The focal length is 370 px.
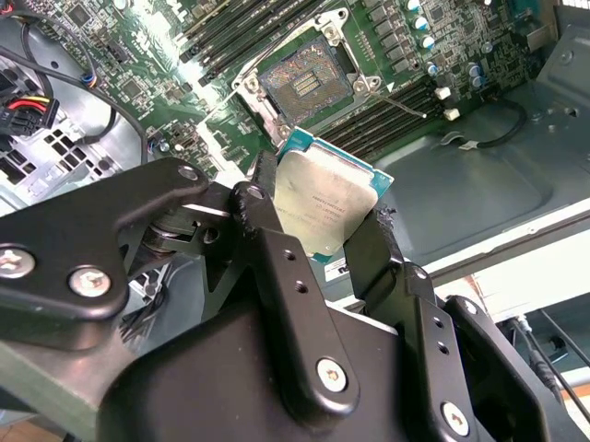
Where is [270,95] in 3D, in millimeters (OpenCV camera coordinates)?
(-18, -99, 291)

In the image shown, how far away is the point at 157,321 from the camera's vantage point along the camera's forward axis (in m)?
0.348

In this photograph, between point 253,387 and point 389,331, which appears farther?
point 389,331

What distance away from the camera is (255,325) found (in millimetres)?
74

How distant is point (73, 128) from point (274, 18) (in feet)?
0.674

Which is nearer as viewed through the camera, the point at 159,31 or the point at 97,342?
the point at 97,342

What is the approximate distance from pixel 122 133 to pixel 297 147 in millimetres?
251

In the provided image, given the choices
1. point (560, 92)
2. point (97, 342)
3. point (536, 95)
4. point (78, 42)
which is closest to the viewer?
point (97, 342)

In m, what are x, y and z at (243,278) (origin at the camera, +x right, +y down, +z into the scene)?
(-0.013, 0.015, 0.093)

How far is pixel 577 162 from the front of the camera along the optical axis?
0.204m

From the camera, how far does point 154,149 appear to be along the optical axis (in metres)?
0.325

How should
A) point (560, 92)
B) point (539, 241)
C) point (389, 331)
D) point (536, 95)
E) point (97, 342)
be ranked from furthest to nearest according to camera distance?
point (536, 95) → point (560, 92) → point (539, 241) → point (389, 331) → point (97, 342)

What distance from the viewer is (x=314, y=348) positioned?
6.6 centimetres

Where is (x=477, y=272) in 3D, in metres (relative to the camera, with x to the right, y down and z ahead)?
(0.102, 0.029, 0.200)

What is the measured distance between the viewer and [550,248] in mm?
189

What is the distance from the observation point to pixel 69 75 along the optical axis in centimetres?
29.5

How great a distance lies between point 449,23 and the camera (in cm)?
26.2

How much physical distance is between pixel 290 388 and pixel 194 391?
0.052 ft

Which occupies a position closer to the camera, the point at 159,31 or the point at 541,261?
the point at 541,261

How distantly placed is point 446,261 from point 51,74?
30.5 centimetres

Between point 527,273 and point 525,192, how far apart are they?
0.047m

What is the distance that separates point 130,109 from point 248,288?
0.886ft

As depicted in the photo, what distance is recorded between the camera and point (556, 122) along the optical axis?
23.1 cm
